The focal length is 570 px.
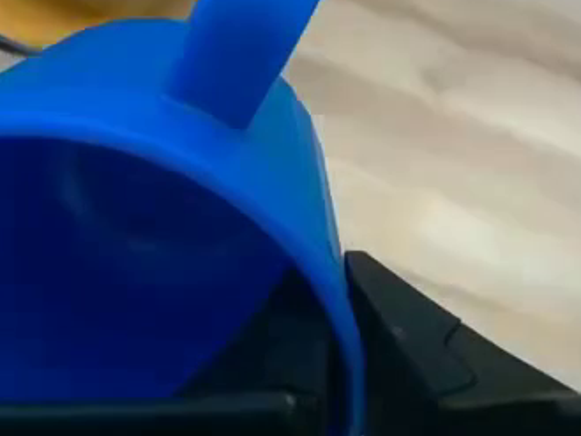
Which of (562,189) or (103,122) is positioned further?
(562,189)

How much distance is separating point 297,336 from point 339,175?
25.6 centimetres

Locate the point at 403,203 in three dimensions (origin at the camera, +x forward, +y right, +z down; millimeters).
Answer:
(335, 66, -9)

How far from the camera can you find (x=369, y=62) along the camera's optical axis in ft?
0.97

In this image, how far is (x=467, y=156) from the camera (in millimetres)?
327

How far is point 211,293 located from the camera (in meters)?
0.15

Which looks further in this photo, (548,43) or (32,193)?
(548,43)

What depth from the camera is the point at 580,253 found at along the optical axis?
1.194ft

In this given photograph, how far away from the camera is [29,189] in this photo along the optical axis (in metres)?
0.13

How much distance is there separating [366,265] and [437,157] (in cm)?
24.0

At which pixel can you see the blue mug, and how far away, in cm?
(67, 267), 14.2 cm

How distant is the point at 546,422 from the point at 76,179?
12.6cm

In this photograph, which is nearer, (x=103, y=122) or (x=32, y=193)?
(x=103, y=122)

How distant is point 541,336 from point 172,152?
1.231ft

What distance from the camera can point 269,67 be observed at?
0.277 ft

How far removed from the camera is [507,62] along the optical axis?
1.009 feet

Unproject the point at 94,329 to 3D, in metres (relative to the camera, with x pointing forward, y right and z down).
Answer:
(0.139, -0.047, 0.026)

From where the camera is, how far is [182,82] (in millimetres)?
85
